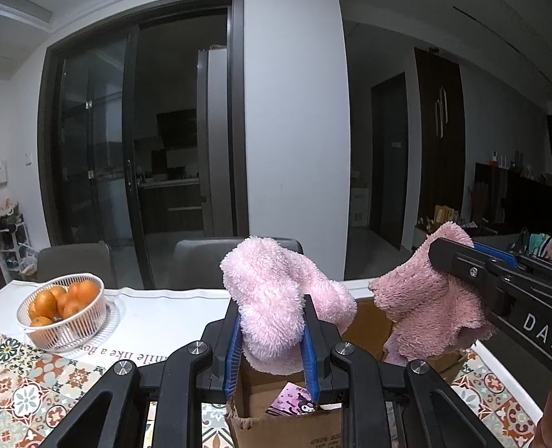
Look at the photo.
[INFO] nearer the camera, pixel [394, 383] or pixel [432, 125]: pixel [394, 383]
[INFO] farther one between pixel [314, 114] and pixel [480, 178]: pixel [480, 178]
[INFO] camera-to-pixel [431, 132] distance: 2.06 meters
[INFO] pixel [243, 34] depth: 1.12 meters
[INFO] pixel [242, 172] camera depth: 1.34 meters
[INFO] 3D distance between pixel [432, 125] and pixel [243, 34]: 1.98 meters
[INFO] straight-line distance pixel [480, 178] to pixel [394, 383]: 3.05 meters
